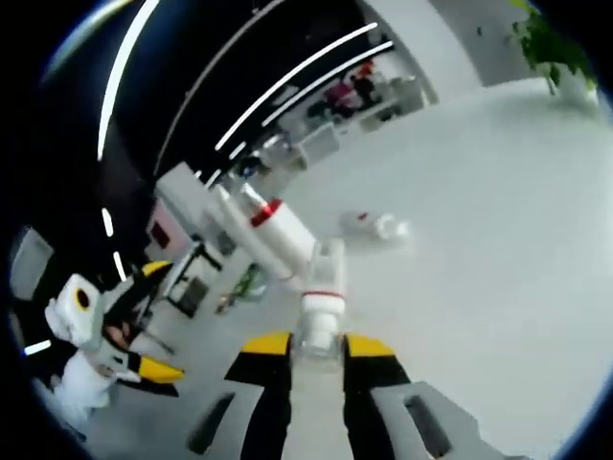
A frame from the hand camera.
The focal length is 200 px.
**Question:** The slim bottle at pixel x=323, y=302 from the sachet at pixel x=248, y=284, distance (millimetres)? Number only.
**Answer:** 354

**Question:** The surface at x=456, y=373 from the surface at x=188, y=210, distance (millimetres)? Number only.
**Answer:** 4271

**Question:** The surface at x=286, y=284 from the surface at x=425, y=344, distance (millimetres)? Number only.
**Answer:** 207

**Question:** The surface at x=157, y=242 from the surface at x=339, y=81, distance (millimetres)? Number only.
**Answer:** 3603

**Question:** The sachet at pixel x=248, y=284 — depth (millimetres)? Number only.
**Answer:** 429

